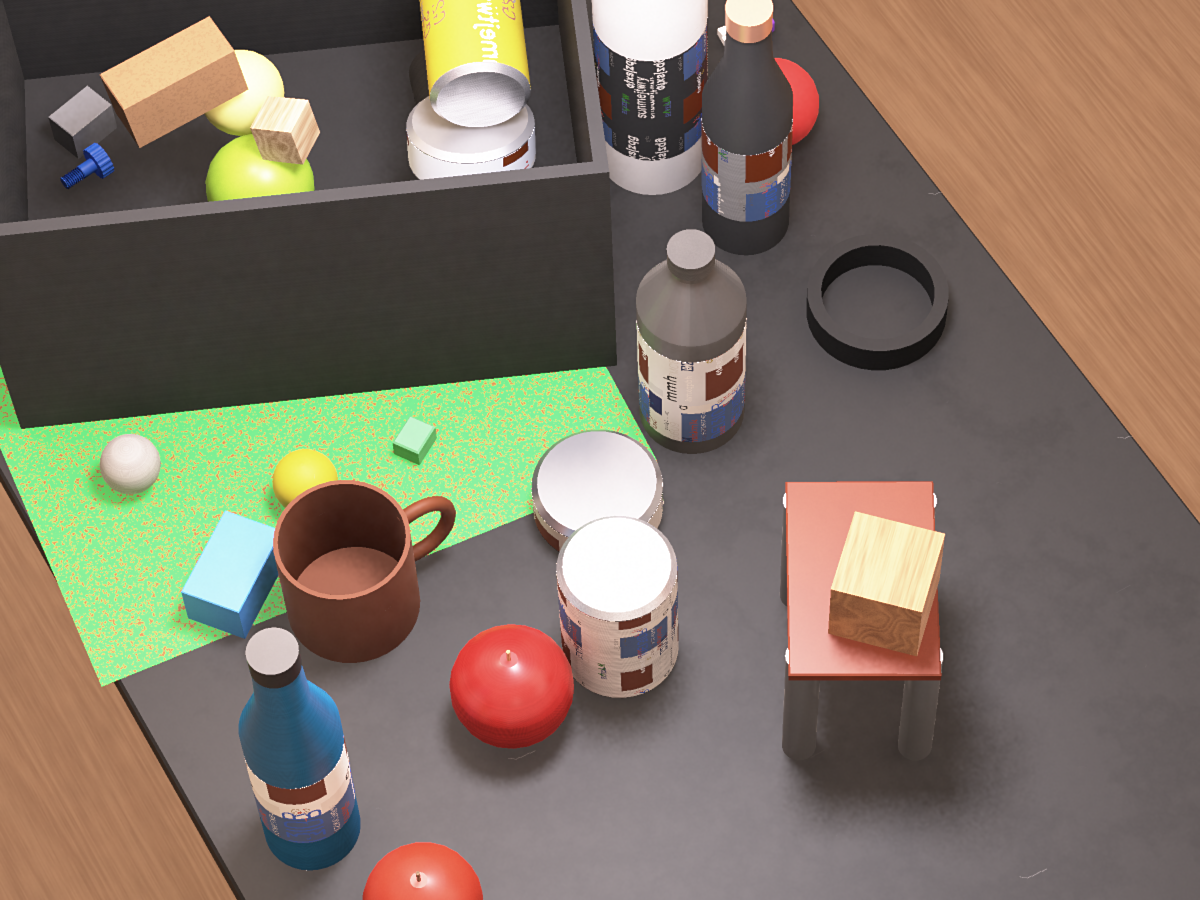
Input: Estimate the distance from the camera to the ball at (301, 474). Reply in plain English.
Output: About 2.20 m from the camera.
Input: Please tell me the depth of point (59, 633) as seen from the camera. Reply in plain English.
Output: 3.26 m, roughly.
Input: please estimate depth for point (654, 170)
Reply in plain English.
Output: I'd estimate 2.34 m.
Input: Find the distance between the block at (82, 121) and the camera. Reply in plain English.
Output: Estimated at 2.37 m.
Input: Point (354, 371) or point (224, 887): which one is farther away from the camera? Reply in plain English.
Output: Farther: point (224, 887)
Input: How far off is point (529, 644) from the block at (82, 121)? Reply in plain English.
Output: That's roughly 0.54 m.
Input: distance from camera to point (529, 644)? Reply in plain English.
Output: Roughly 2.10 m from the viewpoint.
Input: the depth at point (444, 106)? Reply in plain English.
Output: 2.22 m, roughly.
